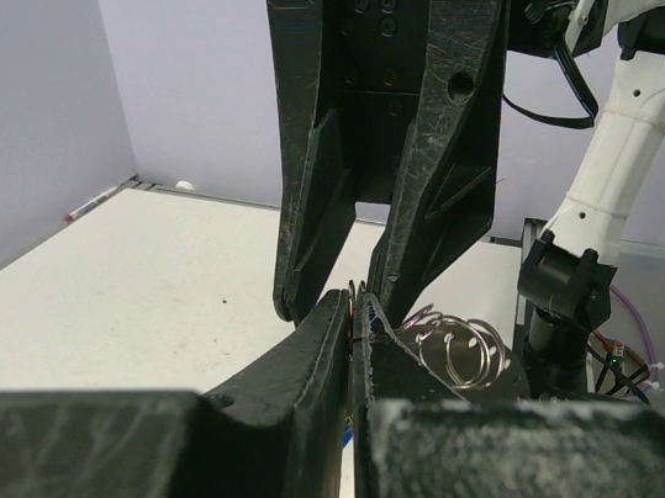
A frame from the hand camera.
The surface at x=95, y=215 or the surface at x=200, y=416, farther from camera?
=> surface at x=95, y=215
Looking at this photo, what's the depth of the surface at x=574, y=136 in mm?
=> 755
Measured from the camera, is the surface at x=300, y=388 farther than the surface at x=300, y=78? True or false?
=> false
Let me check the distance from the surface at x=633, y=109 to the surface at x=574, y=136. Measure in mm.
=> 315
Is the surface at x=633, y=109 nearer the camera than the surface at x=600, y=379, or is it the reverse?
=> surface at x=633, y=109
